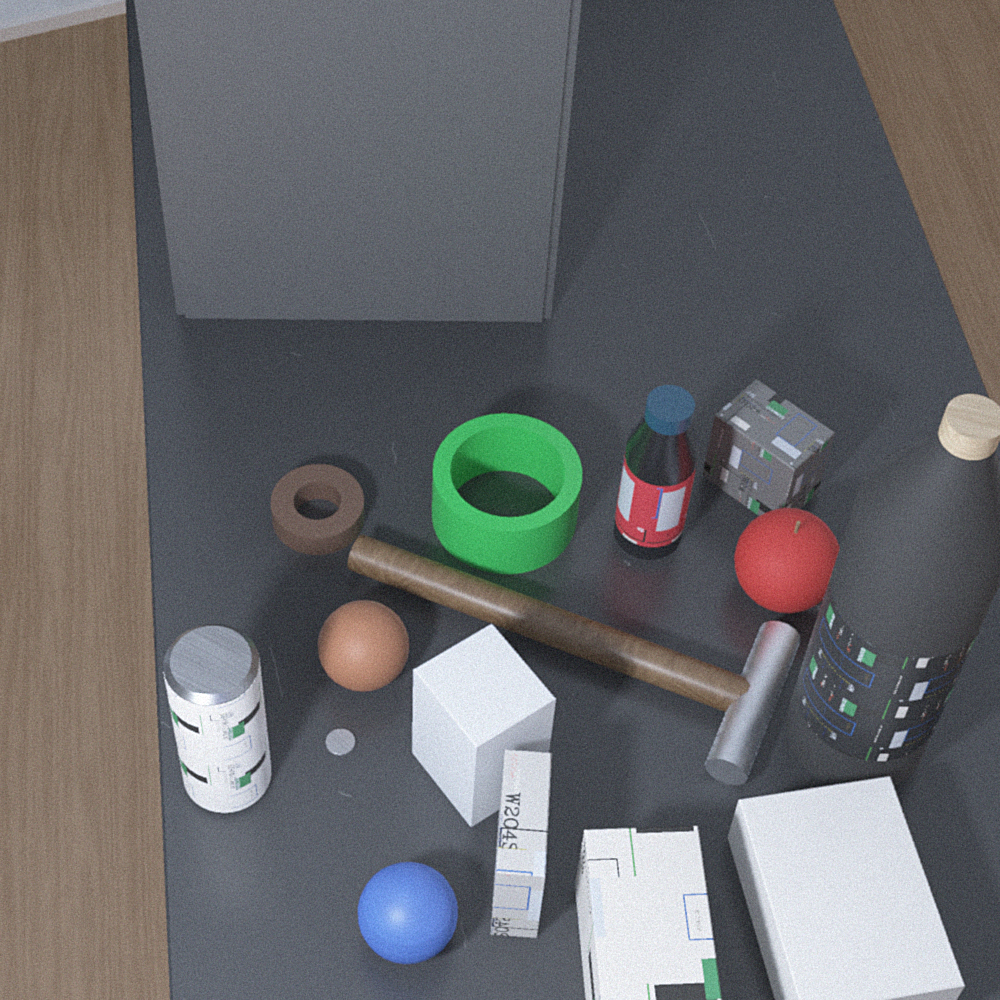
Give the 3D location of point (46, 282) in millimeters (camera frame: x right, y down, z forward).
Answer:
(-632, -303, 2634)

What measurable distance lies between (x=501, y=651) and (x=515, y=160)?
0.355m

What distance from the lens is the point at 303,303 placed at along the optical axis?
136.9cm

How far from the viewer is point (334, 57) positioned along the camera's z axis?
1190 mm

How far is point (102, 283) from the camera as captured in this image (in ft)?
8.654

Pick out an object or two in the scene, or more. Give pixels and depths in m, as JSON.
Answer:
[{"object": "bottle", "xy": [657, 476], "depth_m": 1.194}, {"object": "hammer", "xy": [609, 648], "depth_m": 1.195}]

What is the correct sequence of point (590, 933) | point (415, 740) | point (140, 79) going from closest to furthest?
1. point (590, 933)
2. point (415, 740)
3. point (140, 79)

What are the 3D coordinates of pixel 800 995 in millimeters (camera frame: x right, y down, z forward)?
(164, 271, 1034)

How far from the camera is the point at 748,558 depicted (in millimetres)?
1213

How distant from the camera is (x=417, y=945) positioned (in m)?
1.051

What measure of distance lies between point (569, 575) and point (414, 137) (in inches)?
12.08

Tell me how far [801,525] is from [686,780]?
18.1 centimetres

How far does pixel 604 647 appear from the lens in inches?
47.06

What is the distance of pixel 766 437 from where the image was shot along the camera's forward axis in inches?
49.14

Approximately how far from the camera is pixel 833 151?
1.517 m

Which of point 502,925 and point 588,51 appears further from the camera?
point 588,51

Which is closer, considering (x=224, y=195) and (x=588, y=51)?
(x=224, y=195)

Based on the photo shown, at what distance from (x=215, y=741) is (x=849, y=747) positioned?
0.375m
